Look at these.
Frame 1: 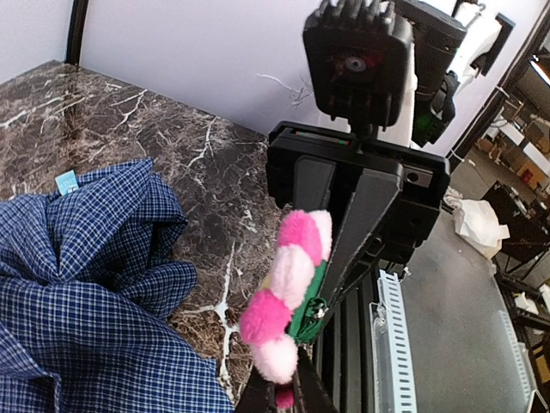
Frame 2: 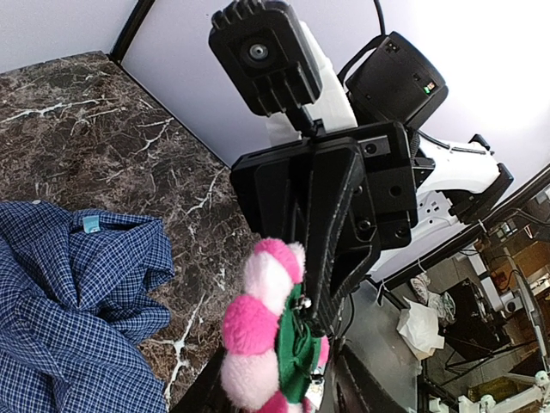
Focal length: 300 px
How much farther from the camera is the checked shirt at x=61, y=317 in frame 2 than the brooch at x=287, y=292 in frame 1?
12.9 cm.
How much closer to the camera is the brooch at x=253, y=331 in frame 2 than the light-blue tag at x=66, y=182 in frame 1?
15.7 cm.
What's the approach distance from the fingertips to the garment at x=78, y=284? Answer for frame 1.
6.7 cm.
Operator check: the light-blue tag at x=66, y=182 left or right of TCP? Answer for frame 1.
Left.
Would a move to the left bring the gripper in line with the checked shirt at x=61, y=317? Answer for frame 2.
Yes.
